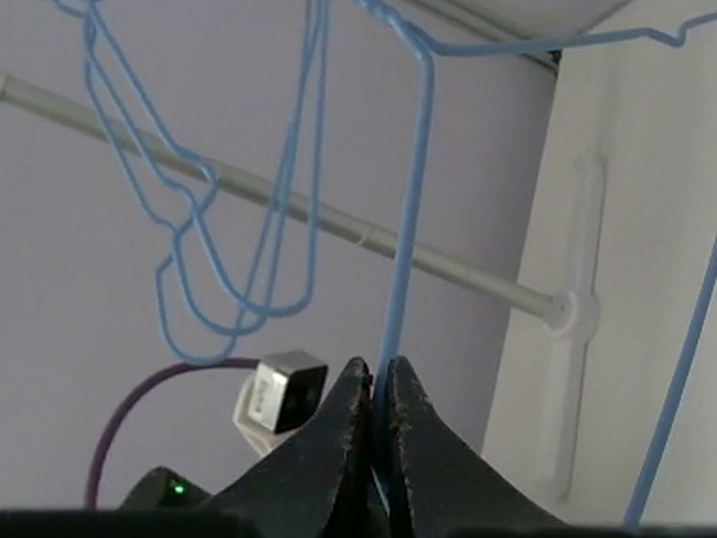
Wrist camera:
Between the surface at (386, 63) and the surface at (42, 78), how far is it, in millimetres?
412 millimeters
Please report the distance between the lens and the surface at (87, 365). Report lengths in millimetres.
792 millimeters
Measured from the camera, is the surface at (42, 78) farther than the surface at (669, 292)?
Yes
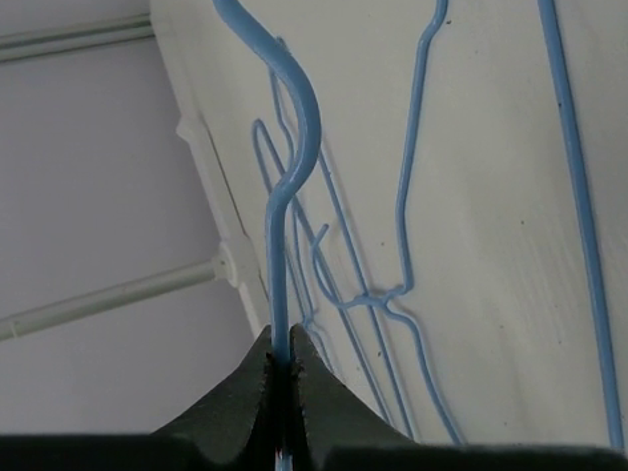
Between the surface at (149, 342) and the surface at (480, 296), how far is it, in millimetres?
635 millimeters
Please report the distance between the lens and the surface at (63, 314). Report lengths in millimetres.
515 millimeters
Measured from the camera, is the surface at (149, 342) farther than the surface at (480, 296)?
Yes
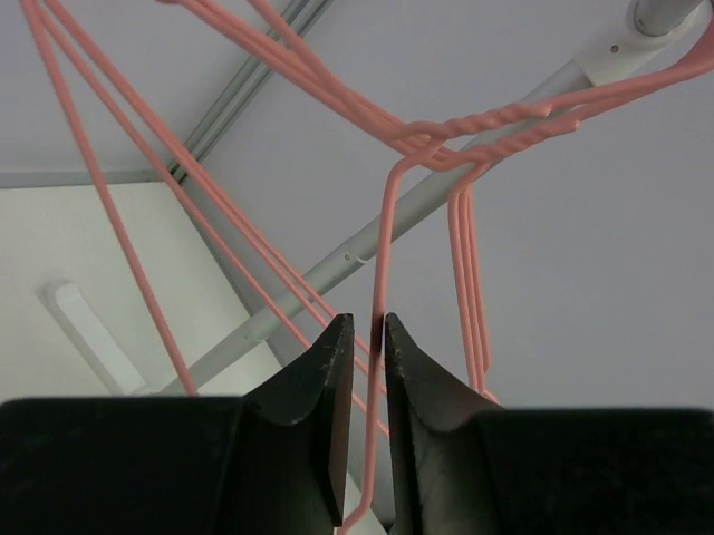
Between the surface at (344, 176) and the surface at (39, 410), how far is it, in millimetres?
634 millimeters
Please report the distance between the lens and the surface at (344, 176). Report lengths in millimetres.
651 millimeters
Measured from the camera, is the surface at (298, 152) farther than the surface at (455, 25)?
Yes
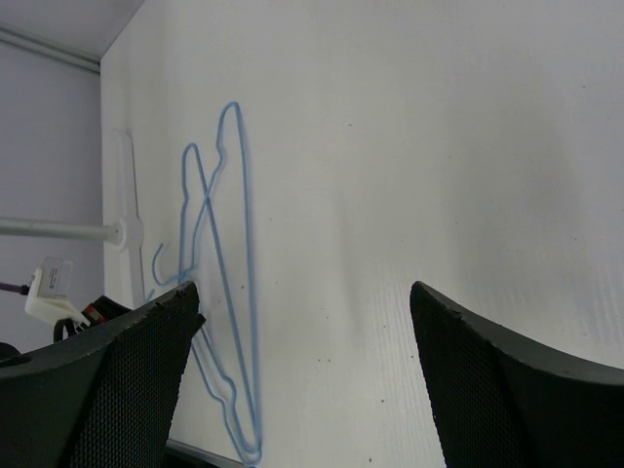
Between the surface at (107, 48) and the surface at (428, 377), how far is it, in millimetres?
926 millimeters
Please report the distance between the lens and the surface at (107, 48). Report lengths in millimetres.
792 millimeters
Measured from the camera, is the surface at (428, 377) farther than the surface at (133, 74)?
No
